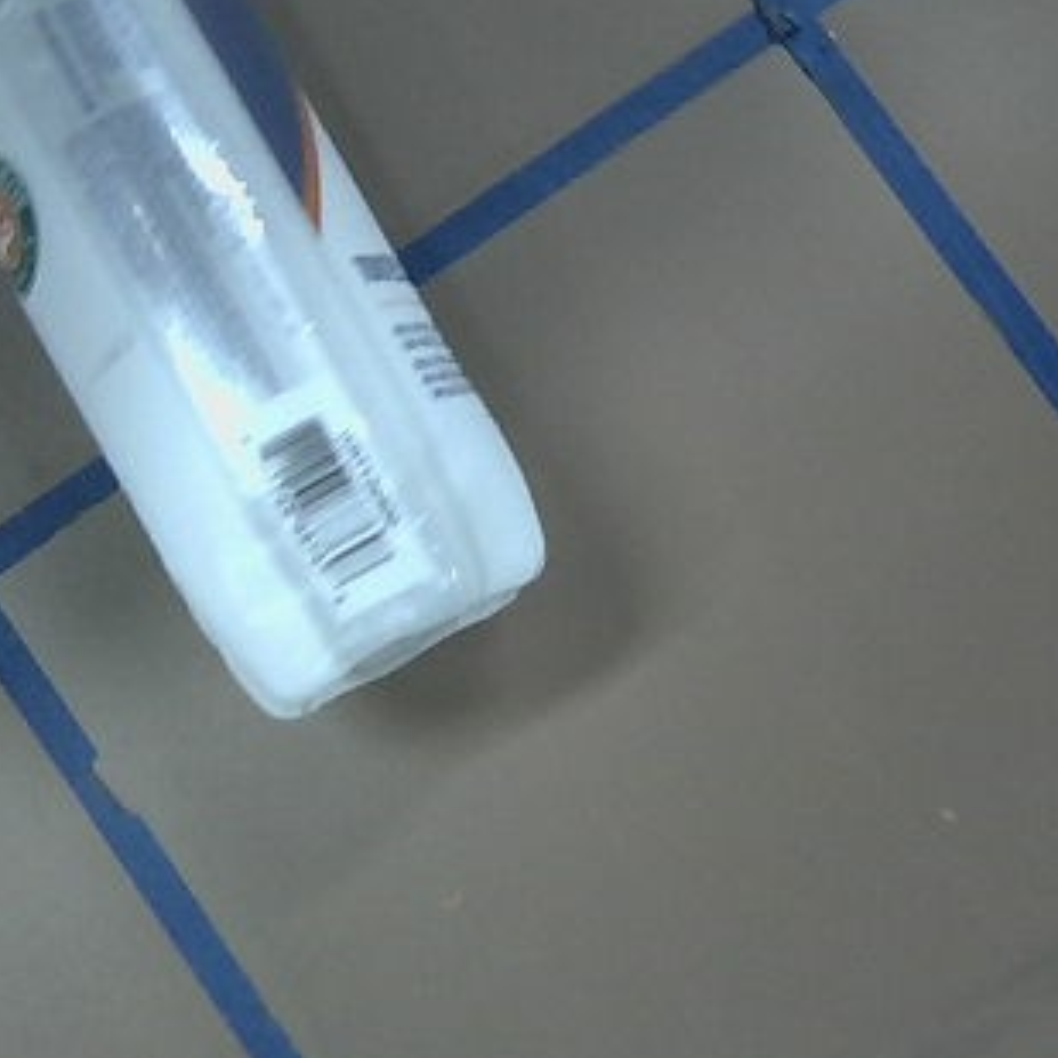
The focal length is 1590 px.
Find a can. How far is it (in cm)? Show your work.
Pixel: (309, 463)
Opposite edges: (2, 272), (305, 99)
Apparent span = √((305 − 2)² + (272 − 99)²) = 349 px
True span ≈ 7.0 cm
Depth = focal length × true span / apparent span = 1590 × 7.0 / 349 = 31.9 cm
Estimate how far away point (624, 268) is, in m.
0.38
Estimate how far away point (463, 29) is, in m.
0.38
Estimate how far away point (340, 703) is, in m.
0.37
